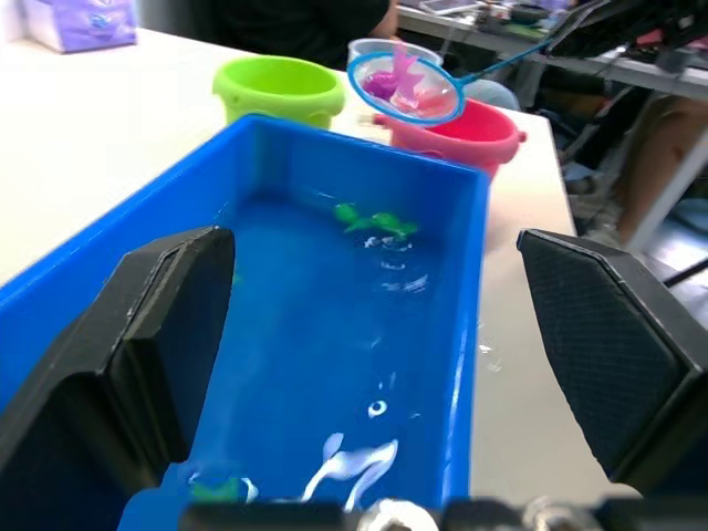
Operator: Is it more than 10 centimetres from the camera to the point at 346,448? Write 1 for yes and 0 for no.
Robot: 1
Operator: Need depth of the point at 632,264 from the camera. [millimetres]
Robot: Approximately 70 millimetres
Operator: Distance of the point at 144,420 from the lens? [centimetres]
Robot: Approximately 6.2 centimetres
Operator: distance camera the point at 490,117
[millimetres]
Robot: Approximately 431 millimetres
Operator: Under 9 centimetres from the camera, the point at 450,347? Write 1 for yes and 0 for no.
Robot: 0
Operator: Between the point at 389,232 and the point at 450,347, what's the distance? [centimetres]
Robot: Approximately 16.8 centimetres
